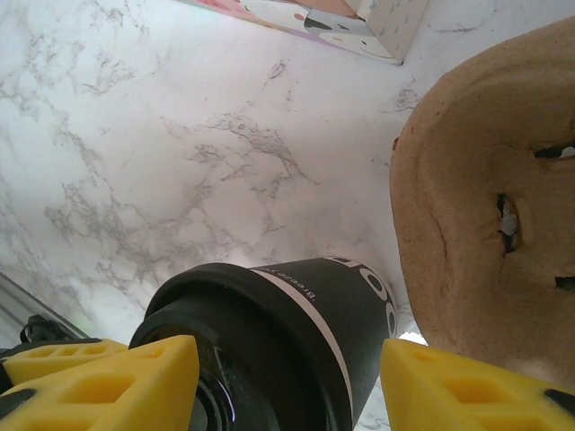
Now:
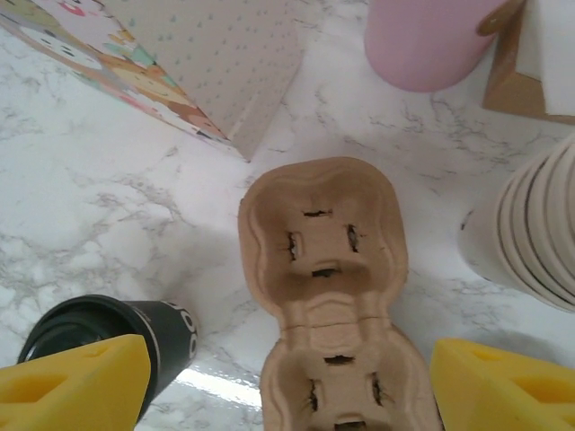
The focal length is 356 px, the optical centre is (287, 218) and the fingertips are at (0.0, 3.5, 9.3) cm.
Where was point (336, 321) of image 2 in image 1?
out of view
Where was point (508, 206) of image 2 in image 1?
out of view
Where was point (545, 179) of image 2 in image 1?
out of view
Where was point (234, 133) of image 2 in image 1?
[369, 4]
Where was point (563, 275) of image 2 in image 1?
out of view
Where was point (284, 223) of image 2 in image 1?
[488, 177]
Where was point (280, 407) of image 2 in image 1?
out of view
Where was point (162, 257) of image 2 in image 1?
[278, 229]
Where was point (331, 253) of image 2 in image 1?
out of view
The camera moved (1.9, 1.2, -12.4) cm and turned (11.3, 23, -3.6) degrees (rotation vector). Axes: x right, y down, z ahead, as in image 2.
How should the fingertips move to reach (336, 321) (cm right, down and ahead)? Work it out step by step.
Match in image 1: out of view, so can't triangulate
Depth by eye ≈ 22.3 cm
Right of the camera = (x − centre x) × depth ÷ focal length = (336 − 287) × 22.3 ÷ 356 = 3.1 cm
Down from the camera = (y − centre y) × depth ÷ focal length = (321 − 218) × 22.3 ÷ 356 = 6.5 cm
From the fingertips = (right, down, depth) − fingertips = (3.1, 6.5, 22.3) − (0.0, 3.5, 9.3) = (3.1, 3.0, 13.0) cm
Between the fingers? no
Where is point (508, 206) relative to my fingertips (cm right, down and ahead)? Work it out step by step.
Match in image 1: out of view, so can't triangulate
Depth by eye ≈ 17.8 cm
Right of the camera = (x − centre x) × depth ÷ focal length = (508 − 287) × 17.8 ÷ 356 = 11.1 cm
Down from the camera = (y − centre y) × depth ÷ focal length = (206 − 218) × 17.8 ÷ 356 = -0.6 cm
From the fingertips = (right, down, depth) − fingertips = (11.1, -0.6, 17.8) − (0.0, 3.5, 9.3) = (11.1, -4.1, 8.5) cm
Between the fingers? no
